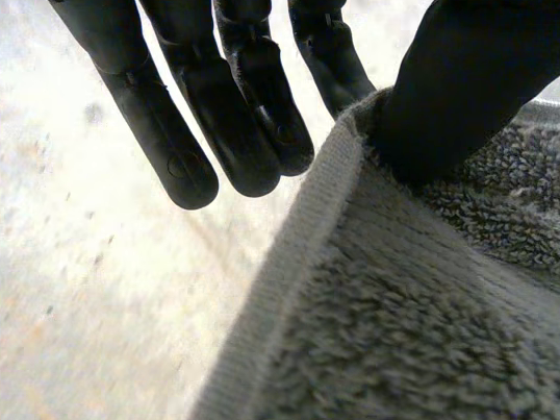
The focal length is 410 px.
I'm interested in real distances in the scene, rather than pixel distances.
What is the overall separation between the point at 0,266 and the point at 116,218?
192mm

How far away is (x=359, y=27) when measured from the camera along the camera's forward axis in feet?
3.313

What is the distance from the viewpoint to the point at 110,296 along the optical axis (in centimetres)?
69.8

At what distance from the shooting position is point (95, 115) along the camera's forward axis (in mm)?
836

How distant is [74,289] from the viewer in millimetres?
697

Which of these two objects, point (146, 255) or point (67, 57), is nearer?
point (146, 255)

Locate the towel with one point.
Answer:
[436, 313]

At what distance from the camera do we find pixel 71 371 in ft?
2.126

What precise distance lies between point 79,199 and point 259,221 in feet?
1.081

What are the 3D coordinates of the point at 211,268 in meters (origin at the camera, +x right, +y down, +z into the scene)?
(-0.120, 0.103, 0.732)

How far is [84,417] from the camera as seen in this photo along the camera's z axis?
0.625 m

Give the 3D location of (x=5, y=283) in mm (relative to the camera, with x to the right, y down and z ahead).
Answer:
(-448, 121, 690)

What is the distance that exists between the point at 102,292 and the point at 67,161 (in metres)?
0.269

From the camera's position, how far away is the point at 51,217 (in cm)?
74.2

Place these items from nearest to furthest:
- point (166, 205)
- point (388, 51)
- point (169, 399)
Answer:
1. point (169, 399)
2. point (166, 205)
3. point (388, 51)

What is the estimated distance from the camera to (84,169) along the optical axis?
78.6 centimetres

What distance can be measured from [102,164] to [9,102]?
23.6cm

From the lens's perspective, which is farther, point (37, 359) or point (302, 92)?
point (302, 92)
